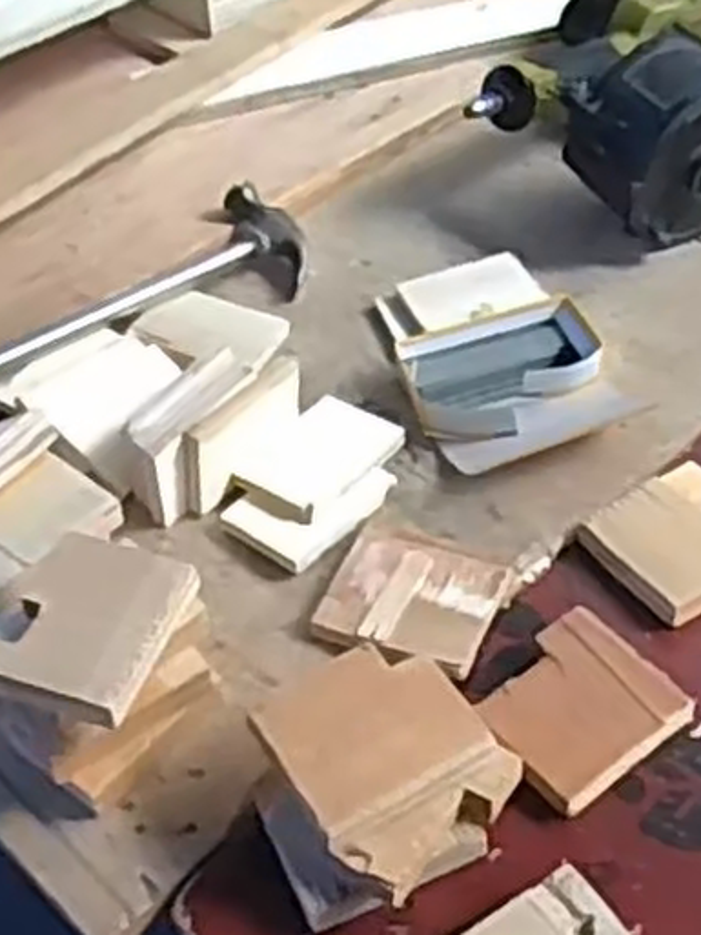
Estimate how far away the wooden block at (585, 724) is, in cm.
67.4
